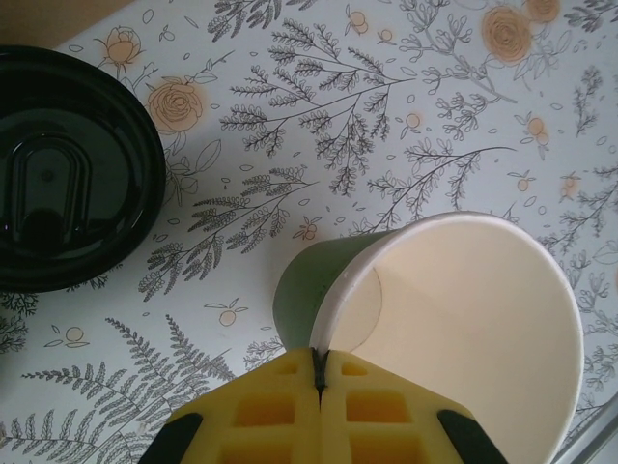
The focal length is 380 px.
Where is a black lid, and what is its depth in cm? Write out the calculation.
Pixel: (82, 159)
Edges: (82, 62), (82, 280)
Span in pixels = 280 - 62 = 218 px
Actual span: about 8.8 cm
Depth = focal length * actual span / span in pixels = 380 * 8.8 / 218 = 15.3 cm
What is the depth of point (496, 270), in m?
0.129
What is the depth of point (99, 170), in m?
0.167
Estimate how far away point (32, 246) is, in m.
0.157
